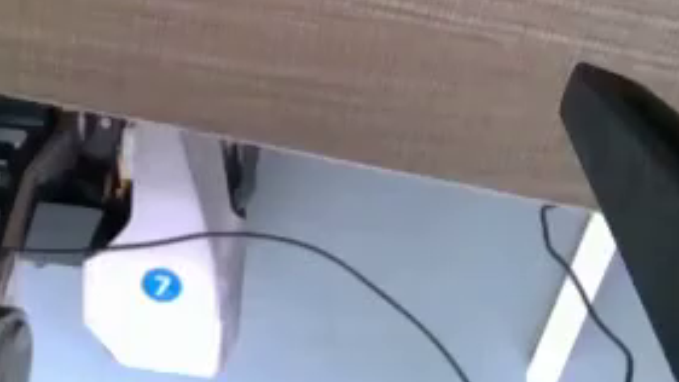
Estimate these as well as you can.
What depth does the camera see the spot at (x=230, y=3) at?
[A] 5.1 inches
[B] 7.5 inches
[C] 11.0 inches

C

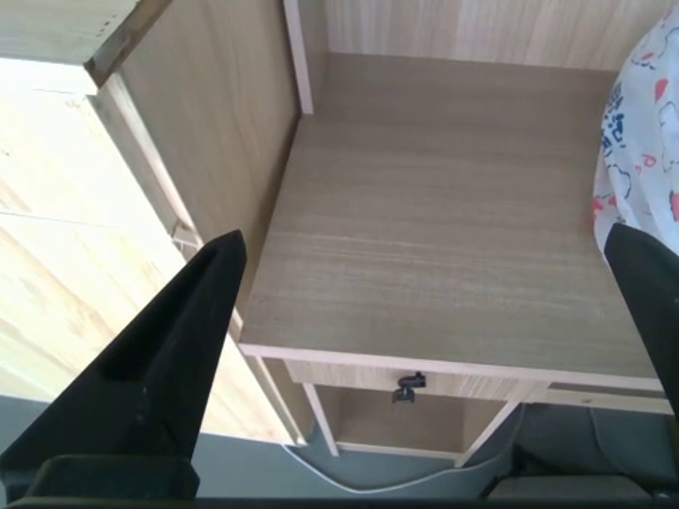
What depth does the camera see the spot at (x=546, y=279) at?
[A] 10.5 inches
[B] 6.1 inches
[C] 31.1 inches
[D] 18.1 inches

D

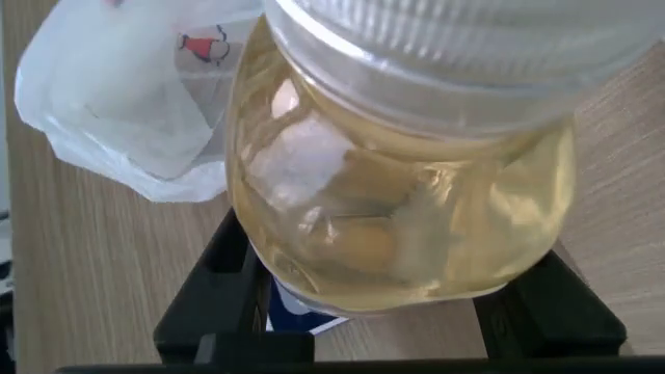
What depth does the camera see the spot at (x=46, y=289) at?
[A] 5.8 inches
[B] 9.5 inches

B

